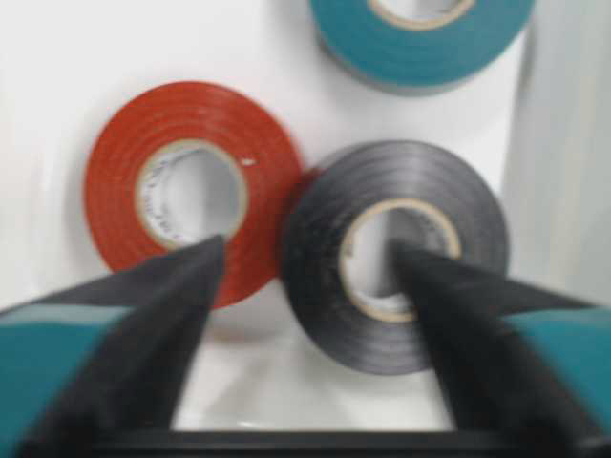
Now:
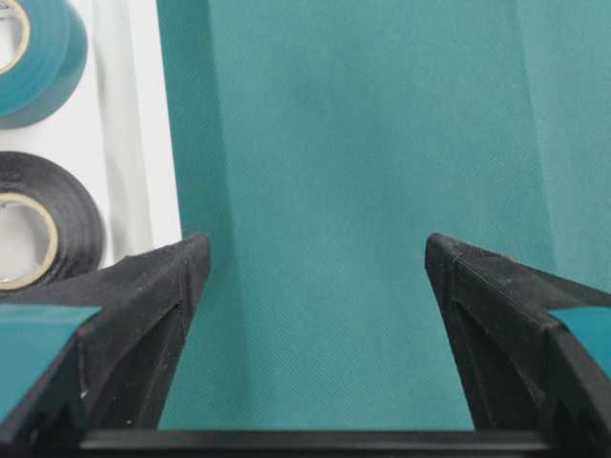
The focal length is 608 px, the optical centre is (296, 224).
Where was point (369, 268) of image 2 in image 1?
out of view
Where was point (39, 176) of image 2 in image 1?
[462, 190]
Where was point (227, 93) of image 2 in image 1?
out of view
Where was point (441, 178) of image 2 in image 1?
out of view
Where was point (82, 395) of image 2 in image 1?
on the gripper
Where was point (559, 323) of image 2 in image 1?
on the gripper
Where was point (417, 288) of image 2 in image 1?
out of view
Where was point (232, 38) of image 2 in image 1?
out of view
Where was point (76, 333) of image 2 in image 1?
on the gripper
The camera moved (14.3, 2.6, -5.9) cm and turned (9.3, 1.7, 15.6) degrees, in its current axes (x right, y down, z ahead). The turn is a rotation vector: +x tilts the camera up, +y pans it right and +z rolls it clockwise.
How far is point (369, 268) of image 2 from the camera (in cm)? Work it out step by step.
Same point in image 1: out of view, so can't triangulate
Estimated depth: about 25.0 cm
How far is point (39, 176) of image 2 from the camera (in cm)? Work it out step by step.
Same point in image 1: (462, 190)
Lens distortion: small
Corrected for the turn = (462, 190) rotated by (-9.3, -1.7, -15.6) degrees = (441, 247)
Shift in x = 441 - 39 = 402 px
Pixels from centre = 441 - 296 = 145 px
Depth = (focal length * move right - pixels from centre * move ahead) / shift = (608 * 14.3 - 145 * (-5.9)) / 402 = (8694.4 - (-855.5)) / 402 = 9549.9 / 402 = 23.8 cm
